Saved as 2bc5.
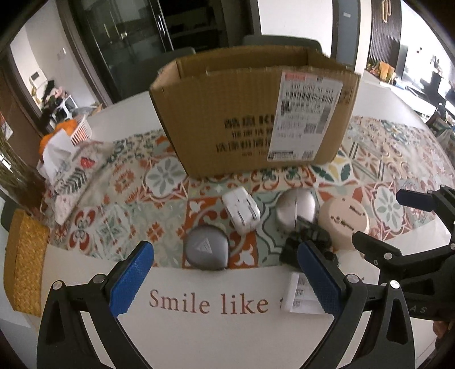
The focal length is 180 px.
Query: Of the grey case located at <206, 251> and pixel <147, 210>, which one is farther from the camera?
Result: Pixel <147, 210>
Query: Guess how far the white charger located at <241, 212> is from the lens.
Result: 7.2 inches
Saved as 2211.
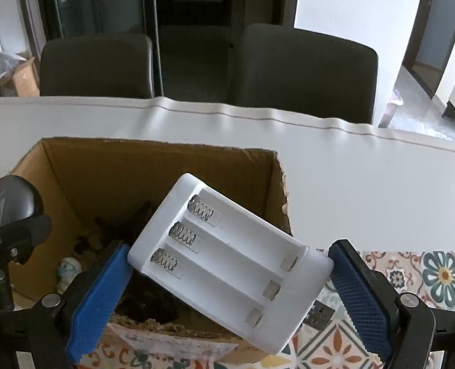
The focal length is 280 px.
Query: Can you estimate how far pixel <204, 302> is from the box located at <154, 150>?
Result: 6.0 inches
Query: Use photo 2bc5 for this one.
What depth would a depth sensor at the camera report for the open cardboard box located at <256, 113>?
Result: 6.8 inches
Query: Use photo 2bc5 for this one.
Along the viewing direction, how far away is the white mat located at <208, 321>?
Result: 6.5 inches
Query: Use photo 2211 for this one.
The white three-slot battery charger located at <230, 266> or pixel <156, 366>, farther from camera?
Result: Pixel <156, 366>
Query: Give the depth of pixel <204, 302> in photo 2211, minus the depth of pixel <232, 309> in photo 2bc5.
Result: -2.5 inches
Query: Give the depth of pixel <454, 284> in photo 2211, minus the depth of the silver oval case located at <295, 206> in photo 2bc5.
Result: 3.6 inches
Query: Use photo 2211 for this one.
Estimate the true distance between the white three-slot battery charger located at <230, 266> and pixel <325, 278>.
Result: 1.5 inches
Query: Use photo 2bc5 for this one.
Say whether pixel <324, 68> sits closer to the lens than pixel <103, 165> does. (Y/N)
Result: Y
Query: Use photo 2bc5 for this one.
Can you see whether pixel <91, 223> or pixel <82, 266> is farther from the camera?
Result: Pixel <91, 223>
